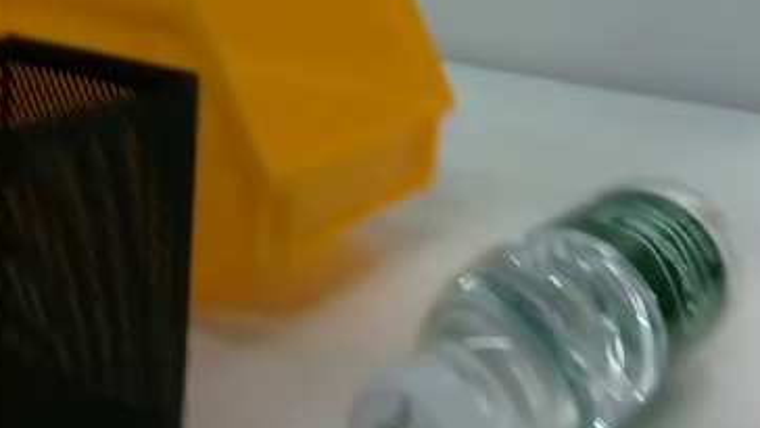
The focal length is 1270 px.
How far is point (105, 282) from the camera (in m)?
0.316
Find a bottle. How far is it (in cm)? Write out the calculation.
Pixel: (562, 330)
Edges: (472, 263), (618, 427)
Apparent span = sqrt((618 - 472)^2 + (427 - 263)^2) = 220 px
Real span: about 5.9 cm
Distance from the camera = focal length * real span / apparent span = 1270 * 5.9 / 220 = 34.1 cm
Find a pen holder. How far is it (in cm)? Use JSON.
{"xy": [5, 180], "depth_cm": 28.4}
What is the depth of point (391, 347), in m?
0.431
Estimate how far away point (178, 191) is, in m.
0.334
